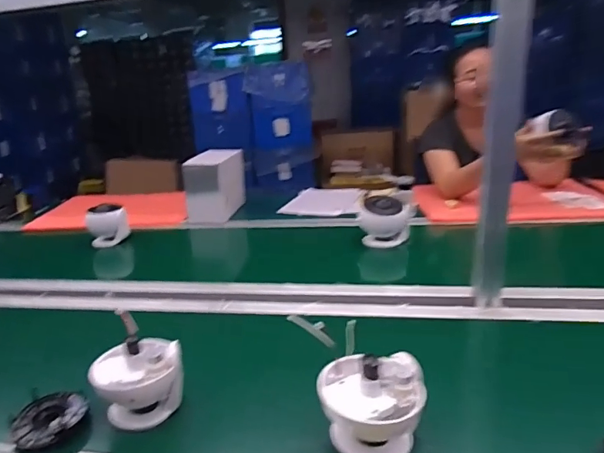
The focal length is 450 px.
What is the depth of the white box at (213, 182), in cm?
151.1
